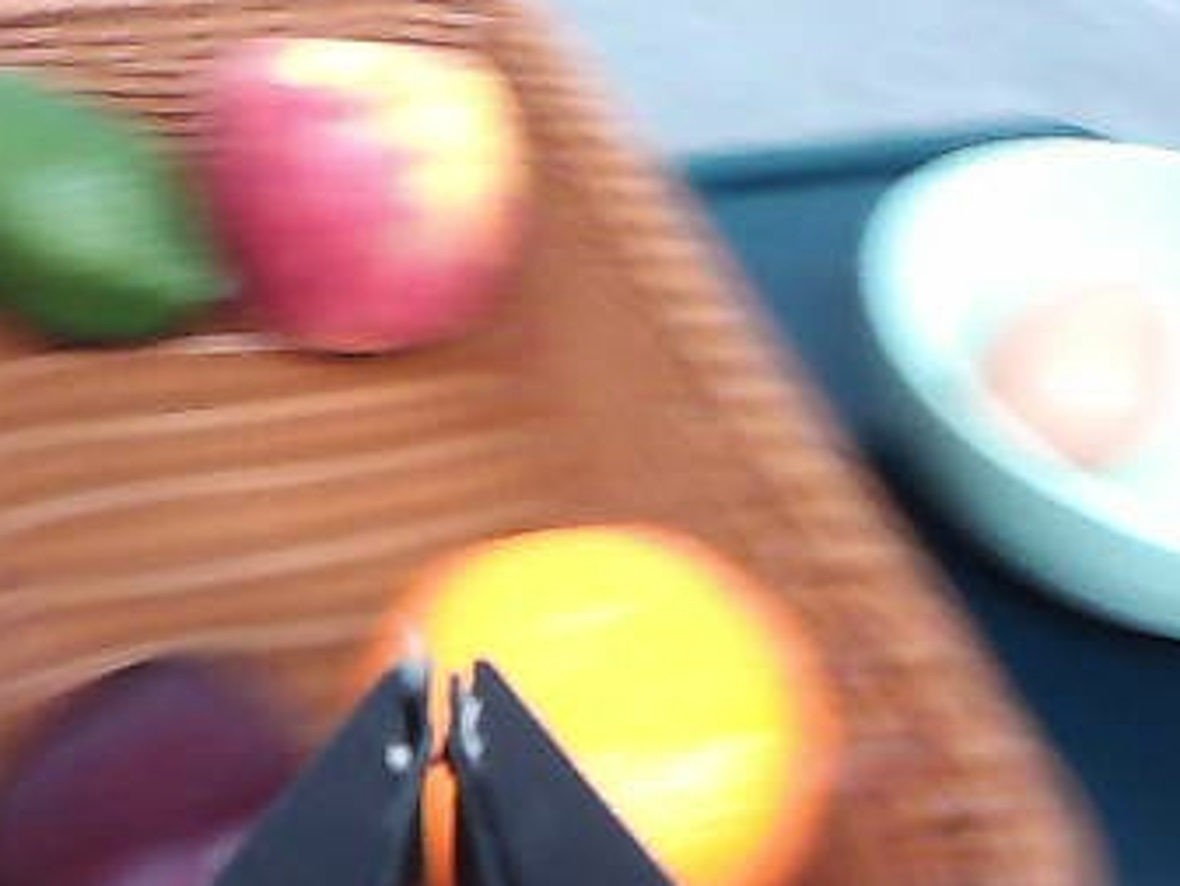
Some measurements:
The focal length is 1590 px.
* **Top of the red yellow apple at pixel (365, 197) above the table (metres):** 0.081
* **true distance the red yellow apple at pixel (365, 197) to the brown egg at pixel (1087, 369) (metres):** 0.185
